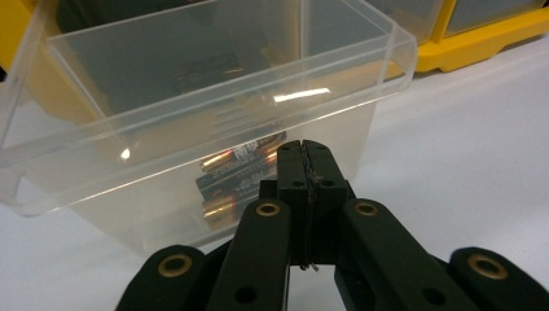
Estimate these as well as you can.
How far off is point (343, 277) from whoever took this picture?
Along the camera's viewing axis, point (343, 277) is 72 millimeters out.
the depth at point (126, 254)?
The range from the camera to point (126, 254) is 154 millimeters.
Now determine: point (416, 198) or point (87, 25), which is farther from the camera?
Of point (416, 198) and point (87, 25), the more remote from the camera is point (416, 198).
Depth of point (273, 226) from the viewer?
The distance from the camera to point (273, 226) comes out to 64 millimeters.
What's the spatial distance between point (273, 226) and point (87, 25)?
The Euclidean distance from point (273, 226) to point (87, 25) measures 144 millimeters.
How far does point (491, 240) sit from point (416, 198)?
The distance of point (416, 198) from point (491, 240) is about 40 millimeters.
